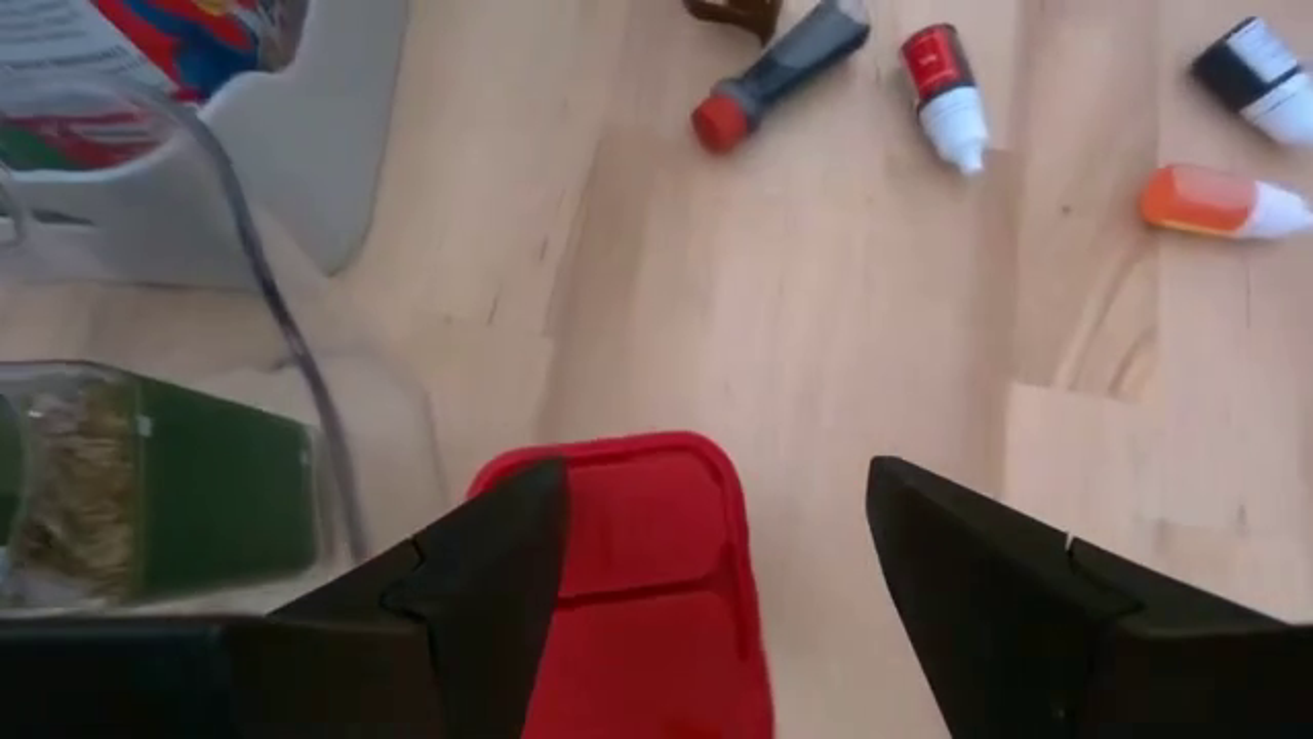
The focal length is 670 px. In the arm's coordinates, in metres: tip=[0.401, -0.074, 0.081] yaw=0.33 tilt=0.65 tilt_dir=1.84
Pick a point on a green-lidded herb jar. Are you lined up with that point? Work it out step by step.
Green-lidded herb jar: at (185, 493)
Spot straight below the gripper: (719, 495)
Error right in the picture: about -0.101 m
Error up in the picture: about 0.002 m
Picture right, in the arm's axes = (cos(yaw), sin(yaw)) = (cos(0.33), sin(0.33)) = (0.946, 0.324)
Picture up, in the arm's axes = (-sin(yaw), cos(yaw)) = (-0.324, 0.946)
Move = error right * picture right + error up * picture up = -0.101 * (0.946, 0.324) + 0.002 * (-0.324, 0.946) = (-0.096, -0.031) m
Goal = tip + move = (0.401, -0.074) + (-0.096, -0.031) = (0.305, -0.105) m
Length of the move = sqrt((-0.096)^2 + (-0.031)^2) = 0.101 m
Lined up (within 0.02 m)? 0.101 >= 0.02, so no
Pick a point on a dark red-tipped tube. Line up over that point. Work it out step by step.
Dark red-tipped tube: at (780, 74)
Spot straight below the gripper: (719, 495)
Error right in the picture: about 0.031 m
Error up in the picture: about 0.135 m
Picture right, in the arm's axes = (cos(yaw), sin(yaw)) = (cos(0.33), sin(0.33)) = (0.946, 0.324)
Picture up, in the arm's axes = (-sin(yaw), cos(yaw)) = (-0.324, 0.946)
Move = error right * picture right + error up * picture up = 0.031 * (0.946, 0.324) + 0.135 * (-0.324, 0.946) = (-0.014, 0.138) m
Goal = tip + move = (0.401, -0.074) + (-0.014, 0.138) = (0.387, 0.064) m
Length of the move = sqrt((-0.014)^2 + 0.138^2) = 0.139 m
Lined up before moving (within 0.02 m)? 0.139 >= 0.02, so no
